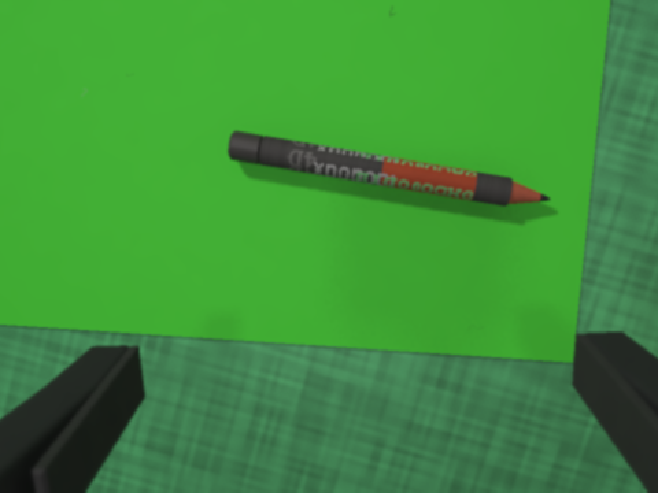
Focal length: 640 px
**What about the pen, within 7.3 centimetres of the jaw tips?
1: No
2: Yes**
1

**Relative to my fingertips, how far to the side is the surface at column 188, row 385?
1: 6.5 centimetres to the left
2: 6.5 centimetres to the right**
1

**Tell me how the hand must move, in its own frame, to be at the surface at column 163, row 63.
1: 7.0 centimetres to the right, then 6.2 centimetres up, then 12.4 centimetres forward
2: 7.0 centimetres to the left, then 6.2 centimetres up, then 12.4 centimetres forward
3: 7.0 centimetres to the right, then 6.2 centimetres down, then 12.4 centimetres forward
4: 7.0 centimetres to the left, then 6.2 centimetres down, then 12.4 centimetres forward**
2

**Would a 20 centimetres advance of the TCP along its approach vector fall short of the surface at column 188, row 385?
1: No
2: Yes**
1

